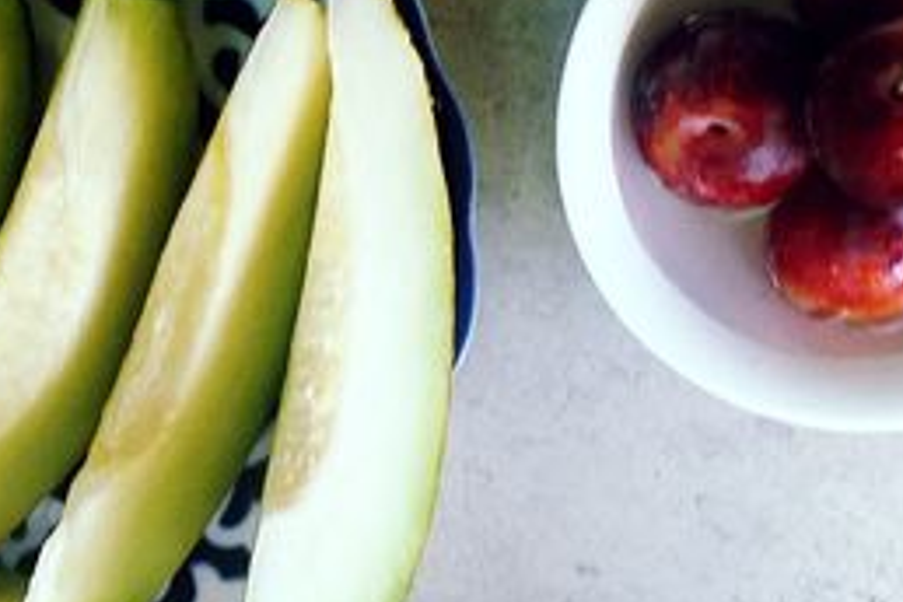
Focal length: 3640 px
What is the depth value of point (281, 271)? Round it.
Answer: 82 centimetres
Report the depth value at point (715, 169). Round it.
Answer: 82 centimetres
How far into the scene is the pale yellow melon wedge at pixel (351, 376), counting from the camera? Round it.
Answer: 79 centimetres
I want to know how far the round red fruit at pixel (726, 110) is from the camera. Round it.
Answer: 81 centimetres
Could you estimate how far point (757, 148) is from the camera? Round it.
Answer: 81 centimetres
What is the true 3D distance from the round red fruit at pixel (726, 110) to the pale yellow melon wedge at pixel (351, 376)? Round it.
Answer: 10 centimetres
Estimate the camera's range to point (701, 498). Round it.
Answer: 88 centimetres
